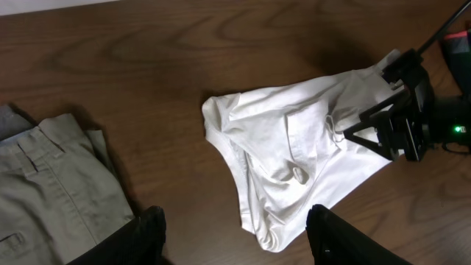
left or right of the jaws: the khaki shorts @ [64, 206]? The khaki shorts? left.
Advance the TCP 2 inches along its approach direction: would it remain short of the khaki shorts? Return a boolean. true
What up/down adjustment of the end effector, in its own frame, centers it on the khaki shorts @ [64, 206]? Move 4.7 inches down.
